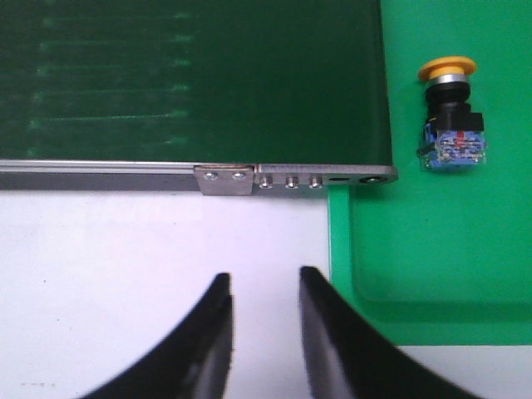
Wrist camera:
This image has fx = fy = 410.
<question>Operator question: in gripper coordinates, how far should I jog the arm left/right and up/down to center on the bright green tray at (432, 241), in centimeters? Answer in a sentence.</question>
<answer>It's 11.5 cm right and 6.5 cm down in the gripper's frame.</answer>
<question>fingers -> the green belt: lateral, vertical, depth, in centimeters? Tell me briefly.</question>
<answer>It needs 4.4 cm left, 4.8 cm up and 14.0 cm forward.</answer>
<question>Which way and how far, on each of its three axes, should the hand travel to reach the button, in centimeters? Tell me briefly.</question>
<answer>Head 12.2 cm right, 1.9 cm up and 18.4 cm forward.</answer>
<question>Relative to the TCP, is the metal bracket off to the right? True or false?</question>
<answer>true</answer>
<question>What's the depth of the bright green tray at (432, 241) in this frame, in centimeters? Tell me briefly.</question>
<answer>About 29.0 cm from the camera.</answer>
